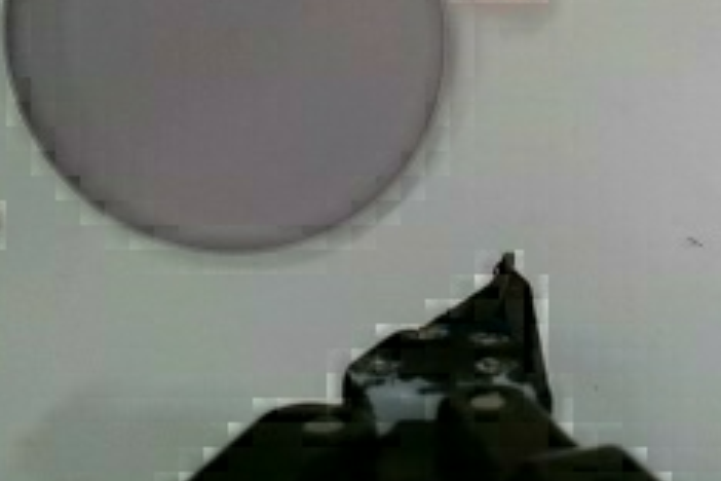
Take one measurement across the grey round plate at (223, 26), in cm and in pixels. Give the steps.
Actual size: about 23.3 cm
Opposite edges: (4, 30), (445, 30)
Size in the image = 445 - 4 = 441 px
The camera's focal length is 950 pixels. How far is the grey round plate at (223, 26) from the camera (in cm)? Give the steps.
Depth = focal length * actual size / size in the image = 950 * 23.3 / 441 = 50.2 cm
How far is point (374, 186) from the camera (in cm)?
51.1
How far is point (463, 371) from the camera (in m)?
0.12
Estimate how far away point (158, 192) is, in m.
0.51
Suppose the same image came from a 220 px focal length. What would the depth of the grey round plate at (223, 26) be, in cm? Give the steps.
Depth = focal length * actual size / size in the image = 220 * 23.3 / 441 = 11.6 cm
